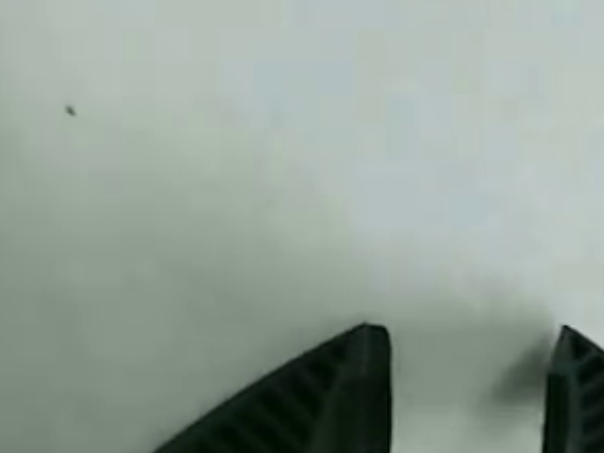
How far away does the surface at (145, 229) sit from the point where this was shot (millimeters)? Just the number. 122
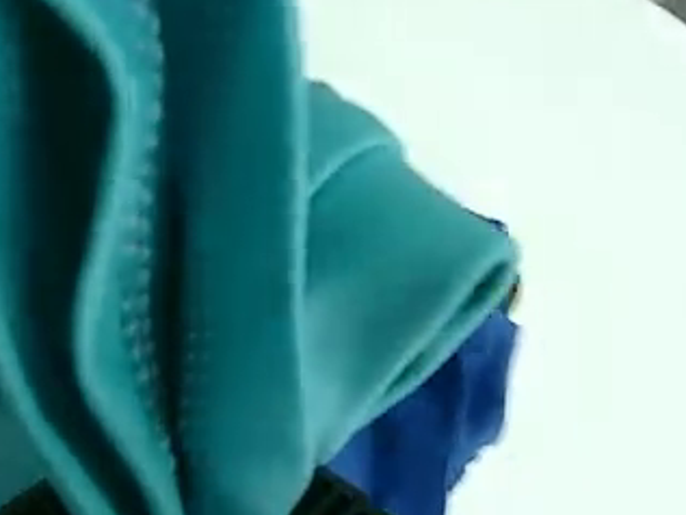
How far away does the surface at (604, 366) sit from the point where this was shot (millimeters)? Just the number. 401
